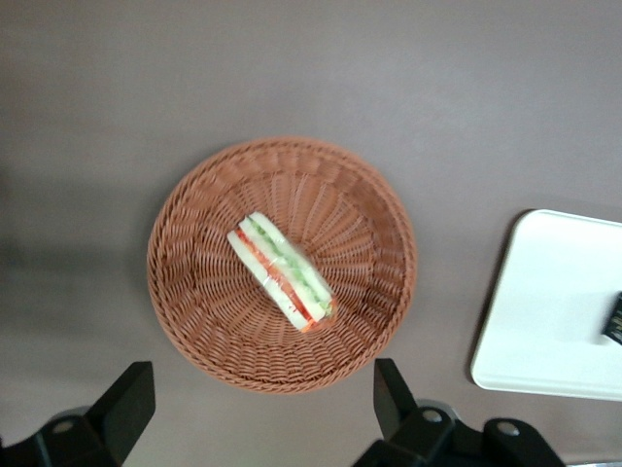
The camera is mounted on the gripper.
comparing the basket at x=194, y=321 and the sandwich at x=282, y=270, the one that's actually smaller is the sandwich.
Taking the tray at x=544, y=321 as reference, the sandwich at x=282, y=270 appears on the left side in the photo.
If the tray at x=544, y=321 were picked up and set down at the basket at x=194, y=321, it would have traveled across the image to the left.
